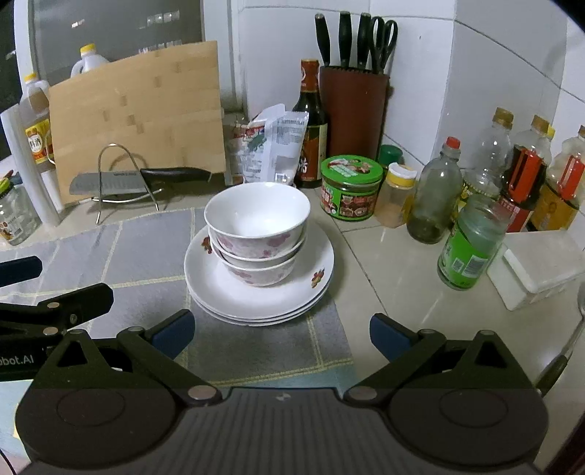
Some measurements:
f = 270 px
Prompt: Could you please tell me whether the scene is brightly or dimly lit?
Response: The scene is brightly and fairly evenly lit.

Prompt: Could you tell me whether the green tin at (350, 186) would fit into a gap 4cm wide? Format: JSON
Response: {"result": false}

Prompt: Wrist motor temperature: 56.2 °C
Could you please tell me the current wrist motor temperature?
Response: It is 56.2 °C.

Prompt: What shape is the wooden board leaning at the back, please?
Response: The wooden board is rectangular.

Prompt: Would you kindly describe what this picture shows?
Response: A kitchen counter holds stacked white bowls and plates, a wooden board, knives in a holder, and various bottles and jars, with black gripper parts visible in the foreground.

